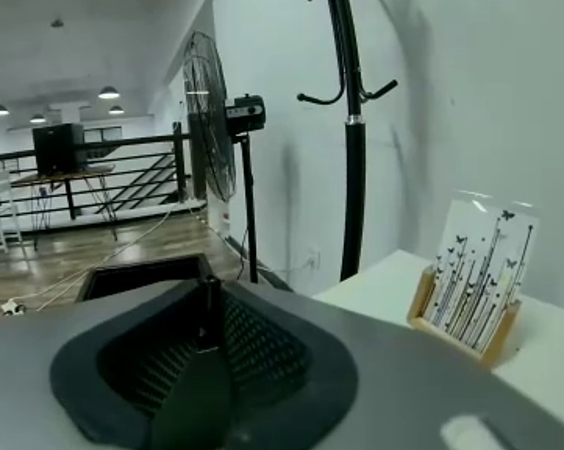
1. Estimate the distance that separates the spot at pixel x=175, y=172 and the spot at pixel x=197, y=196. In m, please.
0.53
2. whats closer to the camera the spot at pixel x=175, y=172 or the spot at pixel x=117, y=255
spot at pixel x=117, y=255
3. Please identify which of the spot at pixel x=311, y=127 and the spot at pixel x=197, y=196 is nearest the camera.
spot at pixel x=311, y=127
4. Please determine how far apart the spot at pixel x=8, y=19 and the spot at pixel x=22, y=196 are. In m, please.
3.11
5. Compute the depth of the spot at pixel x=22, y=196 in camera coordinates. In m, please.
1.73
6. How far is the spot at pixel x=205, y=194 from me, looking through this camera, in m?
2.89
7. Judging from the image, how far is the spot at pixel x=311, y=127 from the spot at pixel x=205, y=194, in m?
2.24
8. What's the distance from my viewpoint to the spot at pixel x=8, y=19, in m?
1.09
